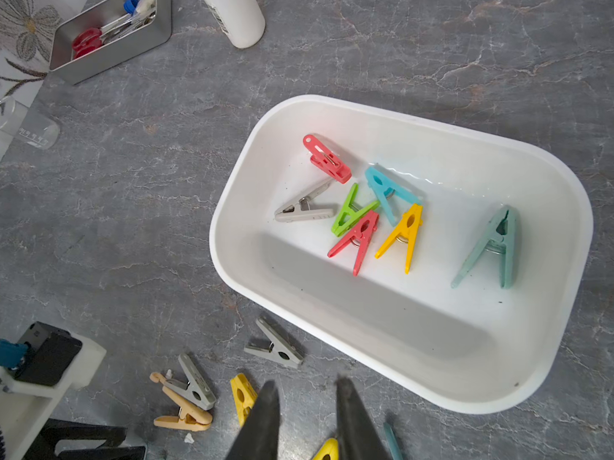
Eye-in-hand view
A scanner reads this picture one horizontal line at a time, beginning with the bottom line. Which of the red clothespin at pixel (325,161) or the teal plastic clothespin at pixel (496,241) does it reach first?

the teal plastic clothespin

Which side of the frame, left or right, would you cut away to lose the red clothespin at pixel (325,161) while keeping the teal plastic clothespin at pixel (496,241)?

left

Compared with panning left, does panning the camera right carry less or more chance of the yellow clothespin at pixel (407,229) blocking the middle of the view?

more

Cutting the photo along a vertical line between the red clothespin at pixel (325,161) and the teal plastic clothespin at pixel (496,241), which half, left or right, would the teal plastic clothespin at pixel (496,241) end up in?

right

